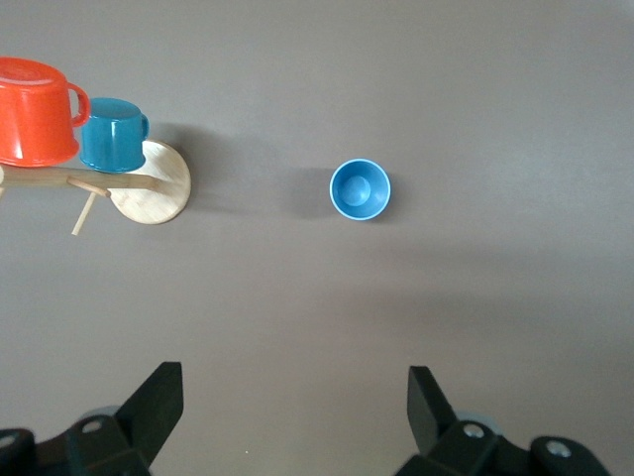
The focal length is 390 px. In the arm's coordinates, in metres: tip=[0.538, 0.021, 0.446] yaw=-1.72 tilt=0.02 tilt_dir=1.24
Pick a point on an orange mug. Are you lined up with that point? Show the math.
Orange mug: pixel (38, 121)
Where the gripper would land: (321, 257)
Offset right in the picture ≈ -0.231 m
Offset up in the picture ≈ 0.155 m
Picture right, in the arm's axes = (cos(yaw), sin(yaw)) = (cos(-1.72), sin(-1.72)) = (-0.149, -0.989)
Picture up, in the arm's axes = (-sin(yaw), cos(yaw)) = (0.989, -0.149)
Move = offset right × picture right + offset up × picture up = -0.231 × (-0.149, -0.989) + 0.155 × (0.989, -0.149) = (0.188, 0.205) m
Goal = tip + move = (0.538, 0.021) + (0.188, 0.205) = (0.726, 0.226) m
Distance to move = √(0.188² + 0.205²) = 0.278 m
Lined up (within 0.02 m)? 0.278 ≥ 0.02, so no
